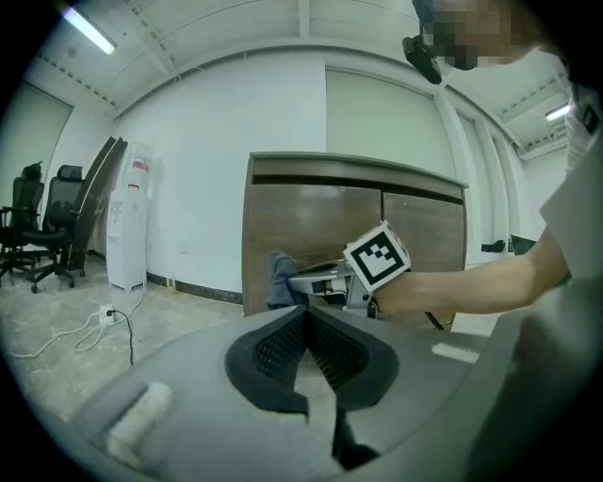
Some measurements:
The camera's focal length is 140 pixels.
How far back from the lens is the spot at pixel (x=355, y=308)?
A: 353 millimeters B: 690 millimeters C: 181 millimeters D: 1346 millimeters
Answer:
C
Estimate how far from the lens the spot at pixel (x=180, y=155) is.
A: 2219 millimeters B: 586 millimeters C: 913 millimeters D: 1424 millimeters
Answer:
C
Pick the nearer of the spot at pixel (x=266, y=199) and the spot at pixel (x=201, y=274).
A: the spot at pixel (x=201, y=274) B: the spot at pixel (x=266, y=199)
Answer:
B
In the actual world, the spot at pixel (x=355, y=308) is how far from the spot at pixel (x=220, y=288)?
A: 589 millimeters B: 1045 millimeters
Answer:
B
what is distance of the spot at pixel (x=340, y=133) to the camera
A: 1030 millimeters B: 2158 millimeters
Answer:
A
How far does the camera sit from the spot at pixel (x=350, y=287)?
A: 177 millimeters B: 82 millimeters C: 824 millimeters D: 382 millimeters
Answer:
A
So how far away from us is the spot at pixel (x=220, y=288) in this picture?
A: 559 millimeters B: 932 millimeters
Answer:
B
